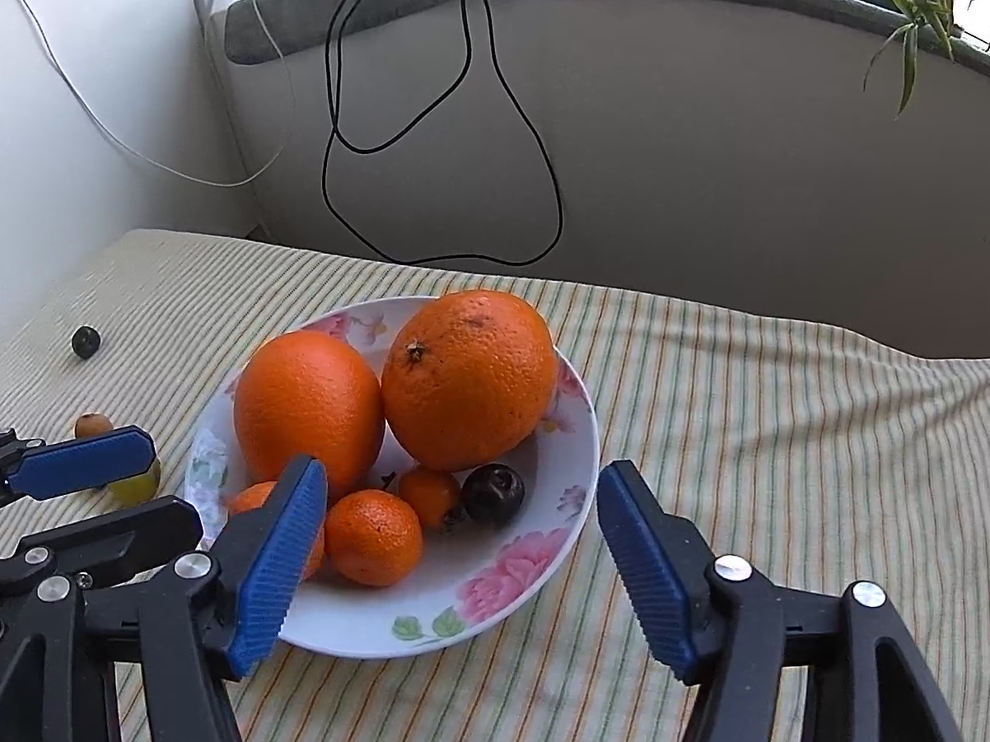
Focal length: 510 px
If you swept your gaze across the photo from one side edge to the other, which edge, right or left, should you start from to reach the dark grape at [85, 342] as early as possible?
left
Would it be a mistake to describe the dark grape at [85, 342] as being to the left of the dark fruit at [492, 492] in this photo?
no
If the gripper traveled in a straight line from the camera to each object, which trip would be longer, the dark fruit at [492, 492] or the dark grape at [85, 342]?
the dark grape
